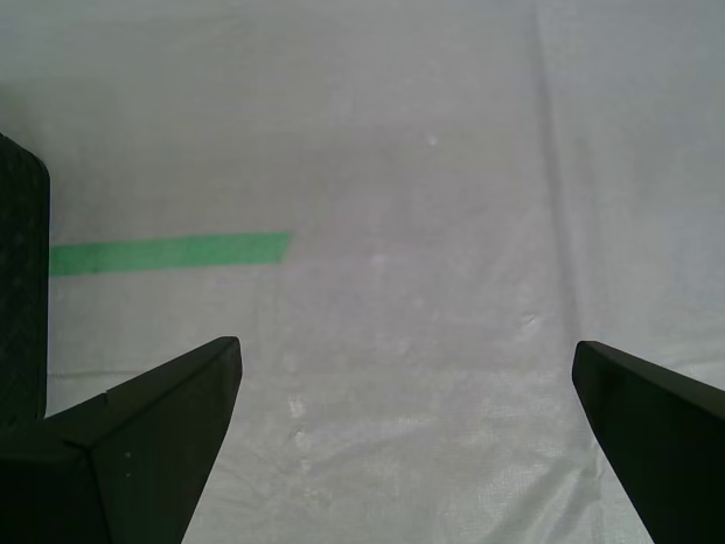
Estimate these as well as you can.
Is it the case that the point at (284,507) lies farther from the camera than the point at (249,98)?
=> no
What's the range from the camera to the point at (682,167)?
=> roughly 27.4 cm
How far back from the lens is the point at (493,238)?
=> roughly 26.9 cm
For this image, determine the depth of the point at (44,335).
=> roughly 26.4 cm
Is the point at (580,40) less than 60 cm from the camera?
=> yes
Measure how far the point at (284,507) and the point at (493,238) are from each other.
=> roughly 19.4 cm
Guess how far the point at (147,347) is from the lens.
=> roughly 26.4 cm
